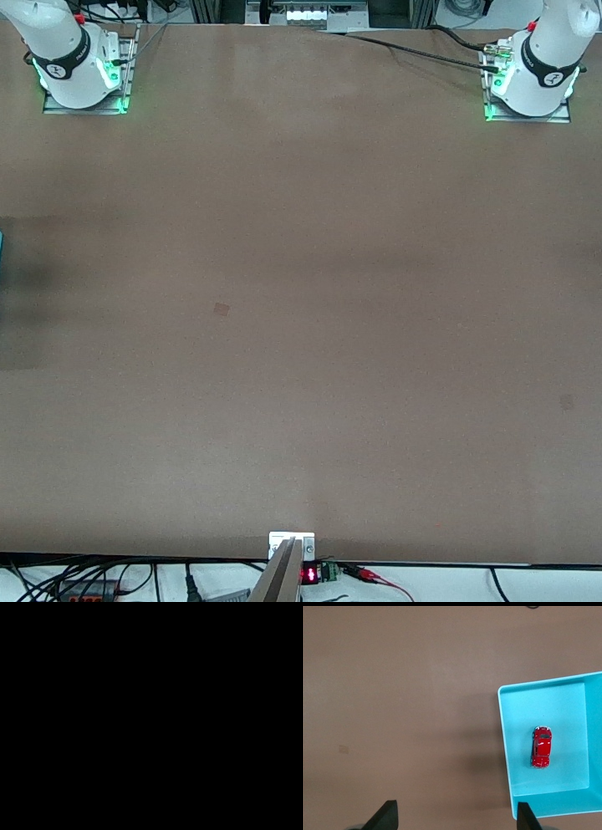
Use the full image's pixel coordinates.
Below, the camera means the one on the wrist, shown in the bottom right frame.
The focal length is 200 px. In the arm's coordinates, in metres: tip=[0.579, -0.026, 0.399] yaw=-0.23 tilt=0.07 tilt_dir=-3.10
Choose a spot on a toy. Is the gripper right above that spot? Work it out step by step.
Toy: pixel (540, 747)
Going straight down, the gripper lands at: (476, 735)
Error right in the picture ≈ 0.164 m
Error up in the picture ≈ -0.027 m
Picture right, in the arm's axes = (cos(yaw), sin(yaw)) = (cos(-0.23), sin(-0.23)) = (0.974, -0.228)
Picture up, in the arm's axes = (-sin(yaw), cos(yaw)) = (0.228, 0.974)
Move = error right × picture right + error up × picture up = 0.164 × (0.974, -0.228) + (-0.027) × (0.228, 0.974) = (0.154, -0.064) m
Target = tip + move = (0.579, -0.026) + (0.154, -0.064) = (0.733, -0.090) m
Length of the move = √(0.154² + (-0.064)²) = 0.167 m
Lined up (within 0.02 m)? 0.167 ≥ 0.02, so no
